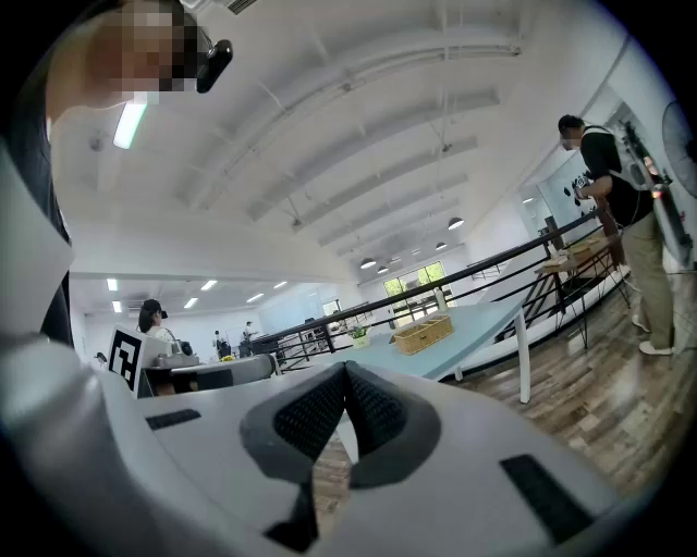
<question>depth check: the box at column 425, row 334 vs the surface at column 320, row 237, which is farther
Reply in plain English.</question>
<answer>The surface at column 320, row 237 is deeper.</answer>
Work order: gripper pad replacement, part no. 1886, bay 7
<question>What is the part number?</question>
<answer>Part no. 1886</answer>
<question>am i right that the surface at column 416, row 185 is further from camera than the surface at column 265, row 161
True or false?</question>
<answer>True.</answer>
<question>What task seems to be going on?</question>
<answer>People wearing head-mounted gear seem to be operating or testing handheld grippers in a workspace.</answer>
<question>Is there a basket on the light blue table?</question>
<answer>Yes, a tan basket is sitting on the table.</answer>
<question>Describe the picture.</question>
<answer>A fisheye view past a gripper's dark jaws shows a bright white hall with a light blue table, a dark railing, a wood-look floor and several people.</answer>
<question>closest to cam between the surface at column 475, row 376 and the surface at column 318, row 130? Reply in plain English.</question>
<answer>It looks like the surface at column 475, row 376 is nearer.</answer>
